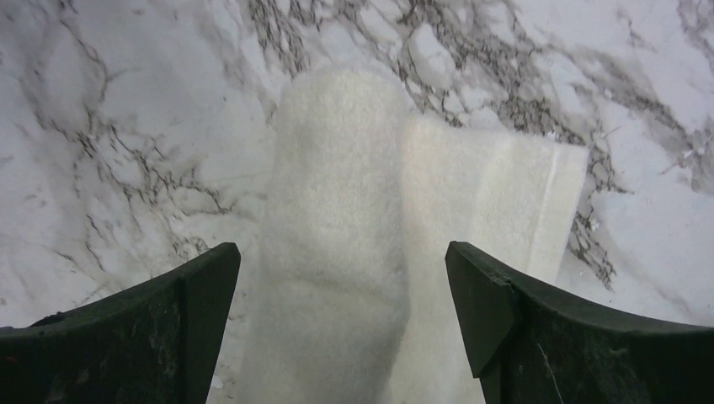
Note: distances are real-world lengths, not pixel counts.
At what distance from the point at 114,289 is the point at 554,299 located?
19.8cm

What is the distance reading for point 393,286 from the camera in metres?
0.14

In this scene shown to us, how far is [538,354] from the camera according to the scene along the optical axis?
7.7cm

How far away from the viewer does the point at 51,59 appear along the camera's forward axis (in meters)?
0.19

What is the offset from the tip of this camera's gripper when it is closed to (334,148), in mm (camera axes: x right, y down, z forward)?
(-3, -40, -10)

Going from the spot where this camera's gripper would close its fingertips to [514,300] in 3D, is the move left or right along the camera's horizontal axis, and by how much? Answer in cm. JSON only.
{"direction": "right", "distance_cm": 4.4}

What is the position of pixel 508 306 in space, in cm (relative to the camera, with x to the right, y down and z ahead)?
(3.7, 2.5, 9.0)

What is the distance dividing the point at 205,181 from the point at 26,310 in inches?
4.24

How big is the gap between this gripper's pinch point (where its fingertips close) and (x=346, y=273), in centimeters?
1.6

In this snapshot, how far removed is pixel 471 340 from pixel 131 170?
0.18m

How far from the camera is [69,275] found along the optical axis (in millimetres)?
183

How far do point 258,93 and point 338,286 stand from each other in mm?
121

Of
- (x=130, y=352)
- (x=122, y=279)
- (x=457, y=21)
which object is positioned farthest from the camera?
(x=457, y=21)

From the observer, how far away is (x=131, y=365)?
0.255 feet

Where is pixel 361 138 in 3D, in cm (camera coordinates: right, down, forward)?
(0.1, -2.5, 13.8)

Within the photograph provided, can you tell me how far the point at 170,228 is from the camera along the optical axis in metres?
0.19

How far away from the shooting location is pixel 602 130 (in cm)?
21.4

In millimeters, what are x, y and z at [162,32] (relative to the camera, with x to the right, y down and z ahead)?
(-108, -94, 197)

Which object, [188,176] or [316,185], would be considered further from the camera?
[188,176]

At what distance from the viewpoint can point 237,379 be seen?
185mm

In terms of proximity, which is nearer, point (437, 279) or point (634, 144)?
point (437, 279)

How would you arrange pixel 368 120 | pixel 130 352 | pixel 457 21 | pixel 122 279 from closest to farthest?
pixel 130 352 → pixel 368 120 → pixel 122 279 → pixel 457 21

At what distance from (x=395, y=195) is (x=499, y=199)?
0.235 ft

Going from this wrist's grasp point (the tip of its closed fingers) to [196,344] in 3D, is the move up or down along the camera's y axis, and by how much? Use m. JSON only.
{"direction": "down", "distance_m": 0.024}

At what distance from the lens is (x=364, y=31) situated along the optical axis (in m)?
0.21

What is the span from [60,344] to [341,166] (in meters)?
0.10
